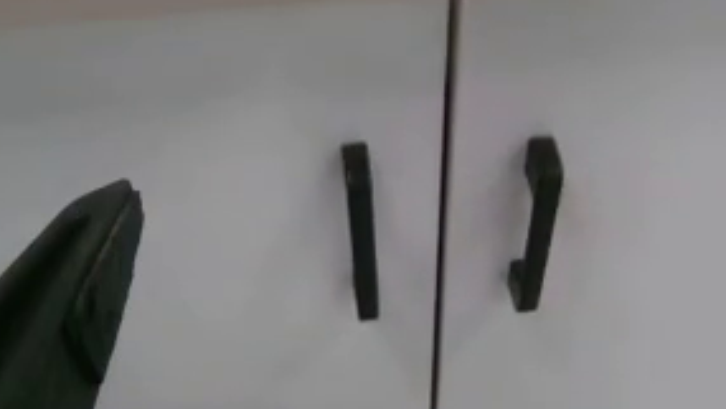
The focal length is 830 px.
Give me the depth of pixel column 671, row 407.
20.5 inches or so.

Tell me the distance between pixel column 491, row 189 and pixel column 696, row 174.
My estimate is 3.8 inches.

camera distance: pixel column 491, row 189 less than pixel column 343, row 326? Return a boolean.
True

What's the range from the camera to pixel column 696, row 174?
I'd say 14.9 inches.

